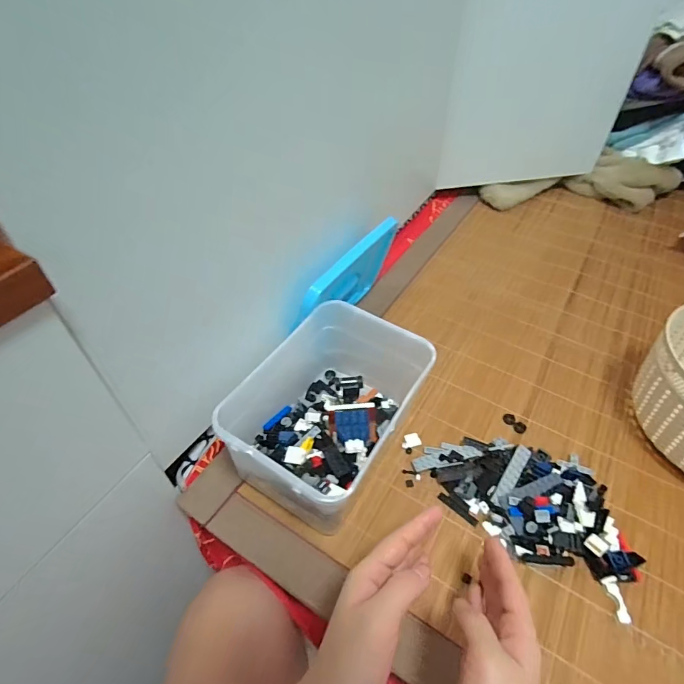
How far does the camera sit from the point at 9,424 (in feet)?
0.88

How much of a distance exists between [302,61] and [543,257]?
0.53 metres

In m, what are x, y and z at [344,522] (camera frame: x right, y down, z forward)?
(0.003, 0.190, 0.446)

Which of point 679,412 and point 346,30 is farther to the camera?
point 346,30

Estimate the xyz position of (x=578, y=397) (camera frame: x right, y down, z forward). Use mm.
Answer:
(316, 75, 564)

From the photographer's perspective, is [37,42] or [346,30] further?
[346,30]

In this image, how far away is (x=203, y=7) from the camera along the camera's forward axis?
390mm

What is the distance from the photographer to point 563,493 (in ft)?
1.49

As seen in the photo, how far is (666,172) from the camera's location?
873 mm

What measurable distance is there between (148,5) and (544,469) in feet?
1.91

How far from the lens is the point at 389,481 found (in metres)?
0.48

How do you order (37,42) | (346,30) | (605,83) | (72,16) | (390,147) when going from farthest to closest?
(605,83)
(390,147)
(346,30)
(72,16)
(37,42)

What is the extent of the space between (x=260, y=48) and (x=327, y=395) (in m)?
0.40

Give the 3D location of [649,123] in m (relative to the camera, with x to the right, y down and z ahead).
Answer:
(0.627, -0.445, 0.861)

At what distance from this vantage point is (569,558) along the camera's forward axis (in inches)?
16.34

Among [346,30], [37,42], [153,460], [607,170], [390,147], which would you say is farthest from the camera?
[607,170]

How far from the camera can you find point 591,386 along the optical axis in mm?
578

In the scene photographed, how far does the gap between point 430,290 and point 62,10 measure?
0.57m

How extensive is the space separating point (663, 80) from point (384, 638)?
1.01m

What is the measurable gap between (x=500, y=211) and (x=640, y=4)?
1.745 feet

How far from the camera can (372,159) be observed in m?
0.68

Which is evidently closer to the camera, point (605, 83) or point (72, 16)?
point (72, 16)

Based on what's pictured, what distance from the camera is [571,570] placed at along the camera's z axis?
41.4 centimetres
